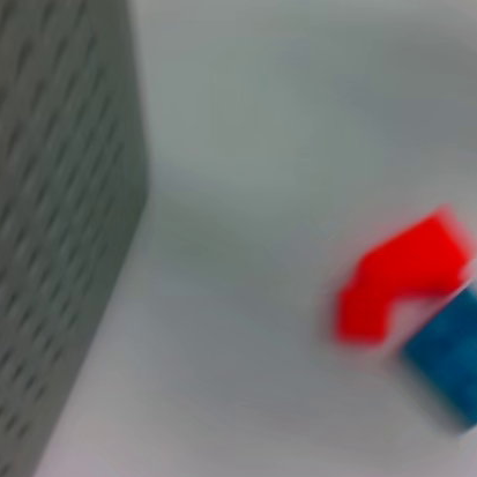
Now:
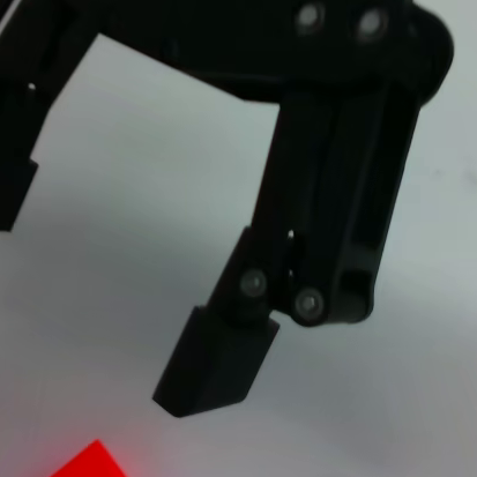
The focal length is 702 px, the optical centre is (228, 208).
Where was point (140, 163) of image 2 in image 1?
[456, 0]
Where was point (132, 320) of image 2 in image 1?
[453, 130]
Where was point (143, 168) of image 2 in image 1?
[460, 5]
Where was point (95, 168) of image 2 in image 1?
[414, 2]
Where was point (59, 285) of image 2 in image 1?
[385, 96]
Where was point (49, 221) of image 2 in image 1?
[373, 43]
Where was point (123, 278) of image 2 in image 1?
[443, 96]
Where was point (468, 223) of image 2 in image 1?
out of view
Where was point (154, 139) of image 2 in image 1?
out of view
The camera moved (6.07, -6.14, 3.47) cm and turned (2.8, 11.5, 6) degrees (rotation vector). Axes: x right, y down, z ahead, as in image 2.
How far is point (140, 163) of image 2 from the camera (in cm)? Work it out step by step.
Match in image 1: (456, 0)
Lens distortion: small
Corrected for the turn = (456, 0) rotated by (-2.8, -11.5, -6) degrees = (286, 30)
Parallax in x = 286 − 140 = 146 px
Pixels from centre = 286 − 228 = 58 px
Depth = (focal length × move right − pixels from centre × move ahead) ÷ parallax = (702 × 6.07 − 58 × 3.47) ÷ 146 = (4261.14 − 201.26) ÷ 146 = 4059.88 ÷ 146 = 27.8 cm
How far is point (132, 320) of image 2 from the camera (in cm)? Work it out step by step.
Match in image 1: (453, 130)
Lens distortion: small
Corrected for the turn = (453, 130) rotated by (-2.8, -11.5, -6) degrees = (298, 152)
Parallax in y = 152 − 320 = -168 px
Pixels from centre = 152 − 208 = -56 px
Depth = (focal length × move down − pixels from centre × move ahead) ÷ parallax = (702 × (-6.14) − (-56) × 3.47) ÷ (-168) = (-4310.28 − (-194.32)) ÷ (-168) = -4115.96 ÷ (-168) = 24.5 cm
